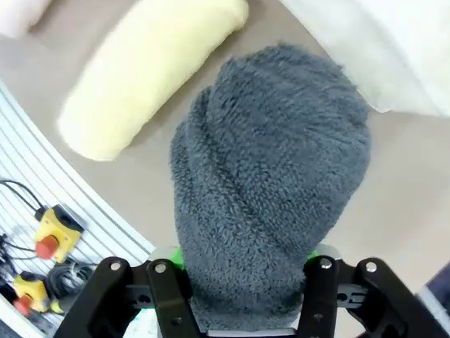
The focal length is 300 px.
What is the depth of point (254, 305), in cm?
10.3
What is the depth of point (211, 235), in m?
0.095
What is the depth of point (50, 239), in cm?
42.3
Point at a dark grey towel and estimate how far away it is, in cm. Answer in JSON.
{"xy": [271, 145], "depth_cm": 8.8}
